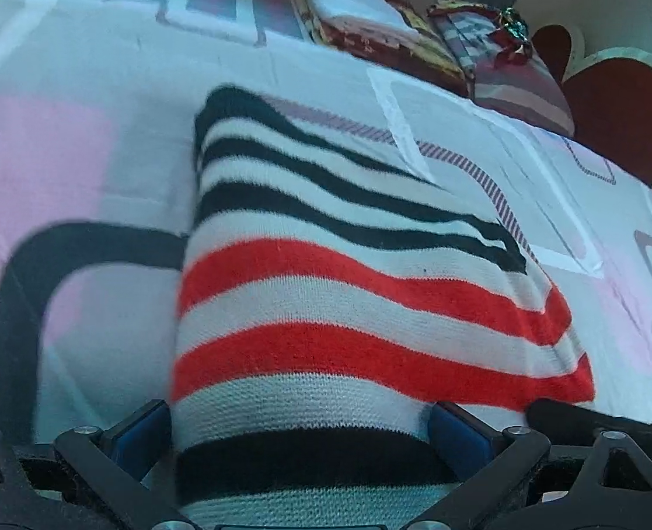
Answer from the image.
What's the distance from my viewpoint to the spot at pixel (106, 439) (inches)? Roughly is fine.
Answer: About 4 in.
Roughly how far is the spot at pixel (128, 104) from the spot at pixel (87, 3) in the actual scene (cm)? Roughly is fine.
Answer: About 16 cm.
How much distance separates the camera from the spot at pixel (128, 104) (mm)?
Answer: About 221 mm.
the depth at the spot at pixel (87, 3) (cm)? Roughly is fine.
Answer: About 27 cm.
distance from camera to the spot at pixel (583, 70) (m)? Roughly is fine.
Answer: About 1.50 m.
